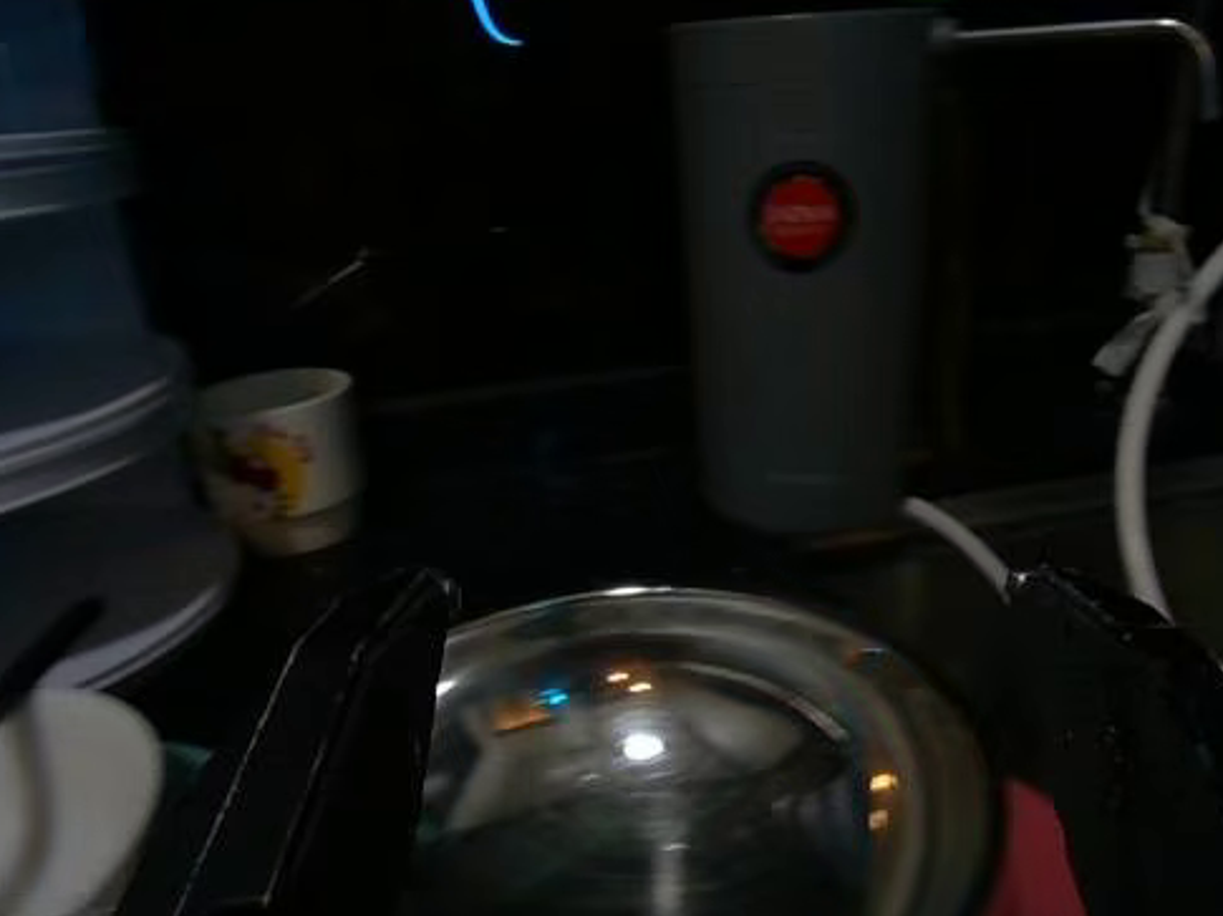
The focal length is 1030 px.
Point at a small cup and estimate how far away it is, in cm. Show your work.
Pixel: (278, 442)
Edges: (204, 471), (356, 454)
Apparent span = sqrt((356 - 204)^2 + (471 - 454)^2) = 153 px
Physical span ≈ 7.3 cm
Distance from the camera = focal length * physical span / apparent span = 1030 * 7.3 / 153 = 49.1 cm
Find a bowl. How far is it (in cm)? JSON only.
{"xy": [709, 833], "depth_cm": 25.3}
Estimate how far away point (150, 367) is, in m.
0.442
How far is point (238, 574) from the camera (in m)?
0.501
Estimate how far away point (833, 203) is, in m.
0.443
